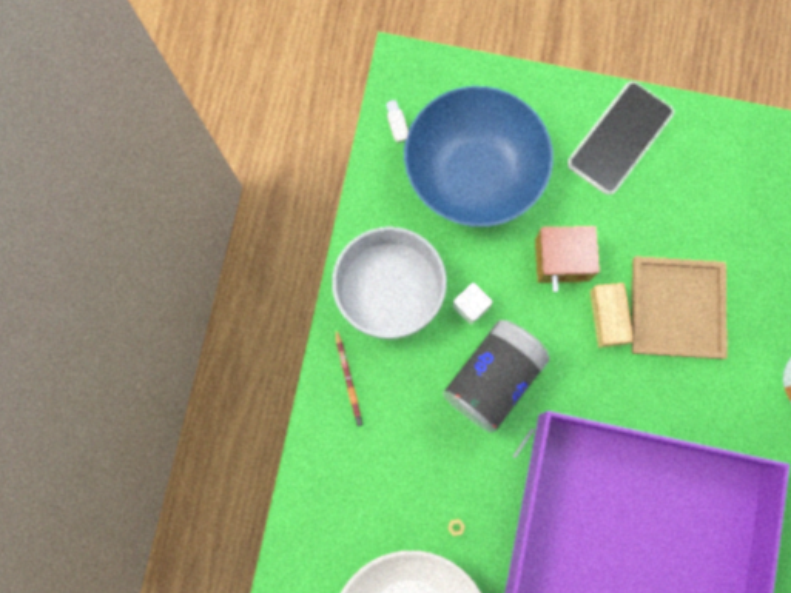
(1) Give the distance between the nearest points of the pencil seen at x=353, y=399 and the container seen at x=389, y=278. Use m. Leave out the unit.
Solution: 0.019
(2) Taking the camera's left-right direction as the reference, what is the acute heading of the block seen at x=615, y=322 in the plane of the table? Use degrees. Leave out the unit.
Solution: 84
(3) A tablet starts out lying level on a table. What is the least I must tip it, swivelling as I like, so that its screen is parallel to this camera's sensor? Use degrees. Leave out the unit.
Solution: 13
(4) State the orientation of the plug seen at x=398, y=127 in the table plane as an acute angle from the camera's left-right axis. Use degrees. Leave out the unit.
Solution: 74
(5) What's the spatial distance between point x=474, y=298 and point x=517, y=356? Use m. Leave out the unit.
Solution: 0.096
